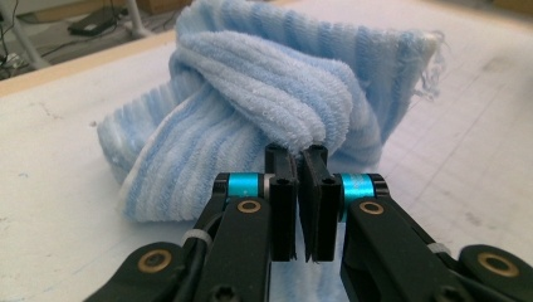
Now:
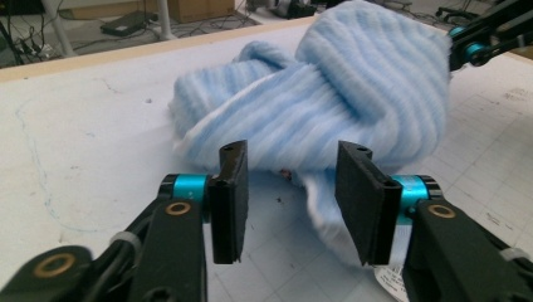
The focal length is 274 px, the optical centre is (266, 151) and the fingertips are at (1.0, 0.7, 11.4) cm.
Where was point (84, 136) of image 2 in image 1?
[16, 178]
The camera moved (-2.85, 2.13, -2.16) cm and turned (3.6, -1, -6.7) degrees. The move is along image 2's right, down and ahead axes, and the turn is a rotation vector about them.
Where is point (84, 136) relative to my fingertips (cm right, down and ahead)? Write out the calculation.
Match in image 1: (16, 178)
Lens distortion: small
Corrected for the turn = (16, 178) rotated by (-3.6, 1, 6.7) degrees = (21, 166)
Parallax in x = 21 - 84 = -63 px
Pixels from centre = 21 - 266 = -245 px
Depth = (focal length × move right - pixels from centre × move ahead) / parallax = (274 × (-2.85) - (-245) × (-2.16)) / (-63) = (-780.9 - 529.2) / (-63) = -1310.1 / (-63) = 20.8 cm
Right of the camera ≈ -14.0 cm
Down from the camera ≈ -1.1 cm
Offset = (right, down, depth) - fingertips = (-14.0, -1.1, 20.8) - (1.0, 0.7, 11.4) = (-15.0, -1.8, 9.4) cm
Between the fingers? no
